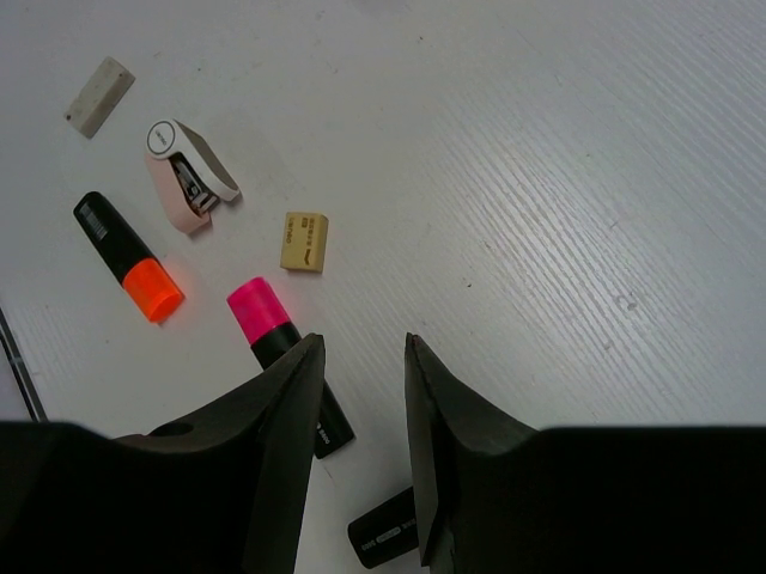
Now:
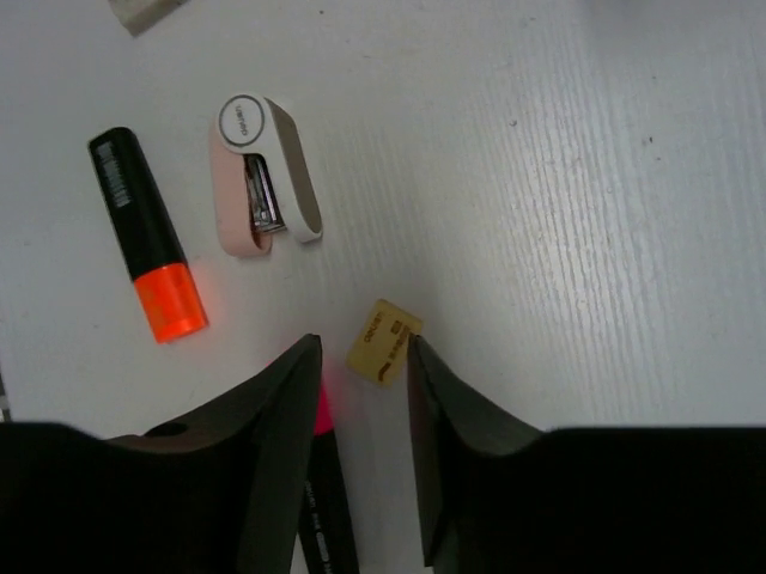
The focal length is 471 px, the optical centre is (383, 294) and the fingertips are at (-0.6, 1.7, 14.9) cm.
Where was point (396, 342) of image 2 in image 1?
[308, 232]
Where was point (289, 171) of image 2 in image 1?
[201, 156]
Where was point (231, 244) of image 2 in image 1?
[181, 223]
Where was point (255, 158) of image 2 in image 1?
[177, 158]
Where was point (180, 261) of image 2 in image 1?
[150, 257]
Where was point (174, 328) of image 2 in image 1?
[156, 300]
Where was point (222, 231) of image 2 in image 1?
[170, 215]
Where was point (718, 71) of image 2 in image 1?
out of view
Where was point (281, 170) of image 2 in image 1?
[196, 157]
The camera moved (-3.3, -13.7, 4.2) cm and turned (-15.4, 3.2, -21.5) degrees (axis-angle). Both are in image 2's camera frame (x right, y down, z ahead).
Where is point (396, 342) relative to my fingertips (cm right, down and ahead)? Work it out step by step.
Same point in image 1: (308, 232)
Lens distortion: small
Corrected for the turn = (308, 232) rotated by (15.4, -3.2, 21.5) degrees = (330, 65)
Shift in y = 65 - 342 = -277 px
Pixels from centre = 65 - 294 = -229 px
Depth = (focal length · move down - pixels from centre · move ahead) / shift = (471 · (-13.7) - (-229) · 4.2) / (-277) = (-6452.7 - (-961.8)) / (-277) = -5490.9 / (-277) = 19.8 cm
Right of the camera = (x - centre x) · depth / focal length = (396 - 383) · 19.8 / 471 = 0.5 cm
Down from the camera = (y - centre y) · depth / focal length = (342 - 294) · 19.8 / 471 = 2.0 cm
From the fingertips = (right, down, depth) - fingertips = (0.5, 2.0, 19.8) - (-0.6, 1.7, 14.9) = (1.1, 0.3, 4.9) cm
Between the fingers? no
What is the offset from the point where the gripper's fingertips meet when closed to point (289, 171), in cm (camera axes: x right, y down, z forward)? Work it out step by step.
Same point in image 1: (201, 156)
Lens distortion: small
Corrected for the turn = (201, 156) rotated by (15.4, -3.2, 21.5) degrees = (242, -77)
Shift in y = -77 - 171 = -248 px
Pixels from centre = -77 - 294 = -371 px
Depth = (focal length · move down - pixels from centre · move ahead) / shift = (471 · (-13.7) - (-371) · 4.2) / (-248) = (-6452.7 - (-1558.2)) / (-248) = -4894.5 / (-248) = 19.7 cm
Right of the camera = (x - centre x) · depth / focal length = (289 - 383) · 19.7 / 471 = -3.9 cm
Down from the camera = (y - centre y) · depth / focal length = (171 - 294) · 19.7 / 471 = -5.1 cm
From the fingertips = (right, down, depth) - fingertips = (-3.9, -5.1, 19.7) - (-0.6, 1.7, 14.9) = (-3.3, -6.8, 4.8) cm
Between the fingers? no
